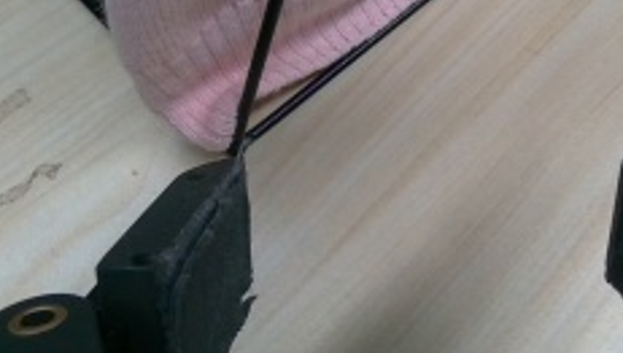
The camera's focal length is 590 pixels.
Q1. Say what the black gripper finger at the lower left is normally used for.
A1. It is used to grasp and hold objects.

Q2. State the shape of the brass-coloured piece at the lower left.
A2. A round ring

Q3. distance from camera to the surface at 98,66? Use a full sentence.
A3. Looking through the camera, the surface at 98,66 is about 7.3 in away.

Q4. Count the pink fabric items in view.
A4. One

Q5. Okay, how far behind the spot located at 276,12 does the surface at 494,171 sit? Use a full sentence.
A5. The surface at 494,171 is more remote from the camera than the spot located at 276,12 by 1.2 in.

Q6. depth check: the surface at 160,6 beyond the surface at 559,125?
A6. No

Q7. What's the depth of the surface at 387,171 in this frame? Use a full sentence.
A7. In this image, the depth of the surface at 387,171 is roughly 6.6 in.

